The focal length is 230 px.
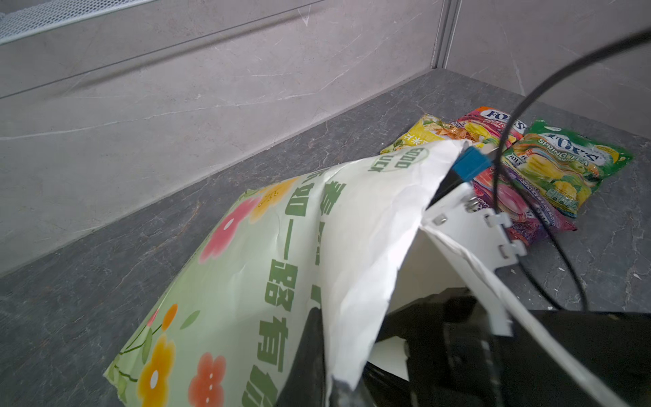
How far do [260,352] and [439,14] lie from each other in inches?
33.23

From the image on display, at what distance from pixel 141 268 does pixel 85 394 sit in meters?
0.151

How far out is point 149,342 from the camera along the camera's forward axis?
0.154 meters

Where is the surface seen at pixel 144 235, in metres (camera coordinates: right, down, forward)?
(-0.333, 0.074, 0.419)

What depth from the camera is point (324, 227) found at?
0.343 feet

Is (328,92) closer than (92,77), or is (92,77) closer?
(92,77)

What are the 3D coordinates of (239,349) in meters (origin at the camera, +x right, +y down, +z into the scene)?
(-0.045, 0.077, 0.119)

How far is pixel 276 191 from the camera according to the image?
6.60 inches

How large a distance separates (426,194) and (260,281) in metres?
0.095

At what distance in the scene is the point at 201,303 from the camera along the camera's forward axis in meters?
0.140

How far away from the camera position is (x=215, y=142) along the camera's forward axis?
503 millimetres

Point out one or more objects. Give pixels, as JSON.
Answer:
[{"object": "black cable", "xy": [499, 158]}]

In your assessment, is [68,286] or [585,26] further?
[585,26]

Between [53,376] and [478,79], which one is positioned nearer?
[53,376]

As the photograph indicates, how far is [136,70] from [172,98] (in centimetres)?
6.0

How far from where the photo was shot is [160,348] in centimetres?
14.4

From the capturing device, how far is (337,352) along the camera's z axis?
0.222 ft

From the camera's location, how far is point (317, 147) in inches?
20.59
